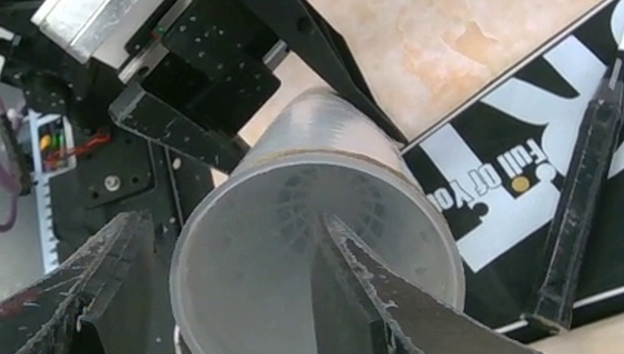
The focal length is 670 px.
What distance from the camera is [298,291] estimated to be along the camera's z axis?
17.6 cm

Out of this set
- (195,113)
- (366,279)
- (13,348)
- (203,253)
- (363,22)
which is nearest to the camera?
(13,348)

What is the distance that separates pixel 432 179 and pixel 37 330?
17.82 inches

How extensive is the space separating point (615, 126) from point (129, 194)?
1.261 feet

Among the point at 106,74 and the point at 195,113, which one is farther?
the point at 106,74

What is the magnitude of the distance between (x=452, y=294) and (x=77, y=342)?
0.099m

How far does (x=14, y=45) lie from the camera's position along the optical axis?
1.496 feet

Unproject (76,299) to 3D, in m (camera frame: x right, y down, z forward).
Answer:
(-0.033, 0.017, 0.091)

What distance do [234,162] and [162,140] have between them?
3.8 cm

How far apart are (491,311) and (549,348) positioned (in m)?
0.044

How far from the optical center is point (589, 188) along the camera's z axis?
0.469m

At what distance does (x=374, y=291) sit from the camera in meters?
0.098

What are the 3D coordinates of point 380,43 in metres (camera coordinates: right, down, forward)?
(0.057, -0.115, 0.574)

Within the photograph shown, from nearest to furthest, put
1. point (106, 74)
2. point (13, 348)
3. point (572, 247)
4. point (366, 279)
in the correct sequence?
1. point (13, 348)
2. point (366, 279)
3. point (572, 247)
4. point (106, 74)

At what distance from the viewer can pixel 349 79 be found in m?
0.323

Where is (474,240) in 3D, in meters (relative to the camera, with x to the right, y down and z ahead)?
(0.114, 0.045, 0.493)

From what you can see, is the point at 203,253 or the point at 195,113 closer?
the point at 203,253

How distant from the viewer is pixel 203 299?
6.40 inches

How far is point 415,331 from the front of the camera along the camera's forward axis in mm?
85

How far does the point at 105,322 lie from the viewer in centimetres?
9.2

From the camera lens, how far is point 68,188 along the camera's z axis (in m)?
0.592
